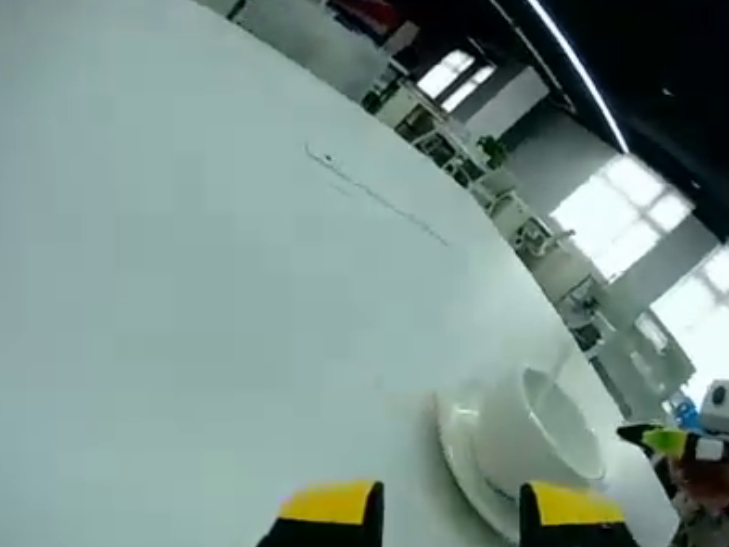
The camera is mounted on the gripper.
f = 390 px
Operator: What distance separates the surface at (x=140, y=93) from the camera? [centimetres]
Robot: The camera is 30.5 centimetres from the surface at (x=140, y=93).
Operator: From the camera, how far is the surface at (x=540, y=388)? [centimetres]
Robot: The surface at (x=540, y=388) sits about 25.6 centimetres away.
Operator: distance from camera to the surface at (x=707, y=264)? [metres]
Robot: I'd estimate 3.555 metres.
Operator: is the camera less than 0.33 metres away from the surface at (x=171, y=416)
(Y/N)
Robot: Y
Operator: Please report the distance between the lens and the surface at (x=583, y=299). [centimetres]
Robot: 471.7 centimetres, roughly.
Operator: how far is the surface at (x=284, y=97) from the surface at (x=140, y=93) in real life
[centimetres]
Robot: It comes to 33.7 centimetres.
